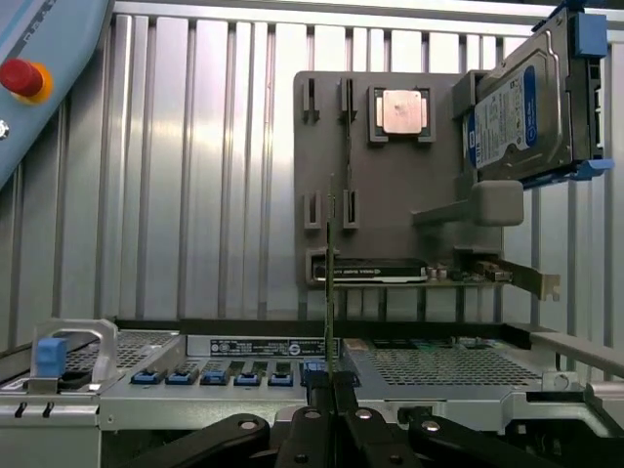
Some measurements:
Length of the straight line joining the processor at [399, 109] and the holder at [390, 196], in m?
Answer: 0.084 m
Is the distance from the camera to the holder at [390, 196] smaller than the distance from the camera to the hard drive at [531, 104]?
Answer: no
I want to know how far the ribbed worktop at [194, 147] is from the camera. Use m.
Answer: 0.381 m
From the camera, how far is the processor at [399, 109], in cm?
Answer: 37.3 cm
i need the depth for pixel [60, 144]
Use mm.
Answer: 372 mm
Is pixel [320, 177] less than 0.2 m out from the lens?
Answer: no
